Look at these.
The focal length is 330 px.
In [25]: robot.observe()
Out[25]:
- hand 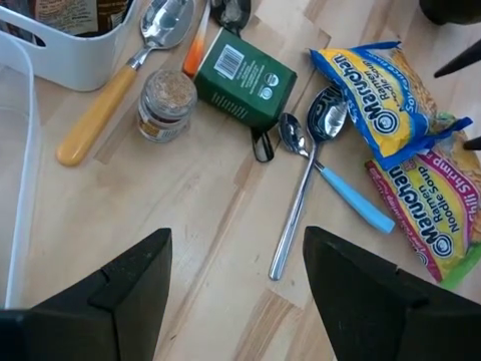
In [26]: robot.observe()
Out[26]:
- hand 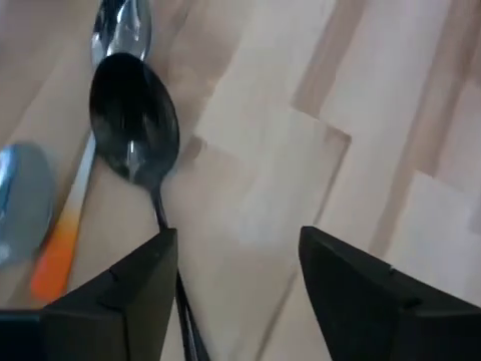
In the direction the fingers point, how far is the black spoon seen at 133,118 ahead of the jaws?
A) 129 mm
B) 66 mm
B
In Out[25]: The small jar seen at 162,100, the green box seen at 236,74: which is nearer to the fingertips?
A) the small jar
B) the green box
A
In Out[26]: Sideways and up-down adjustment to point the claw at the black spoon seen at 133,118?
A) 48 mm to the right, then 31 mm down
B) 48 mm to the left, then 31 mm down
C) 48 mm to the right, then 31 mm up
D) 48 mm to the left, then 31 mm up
D
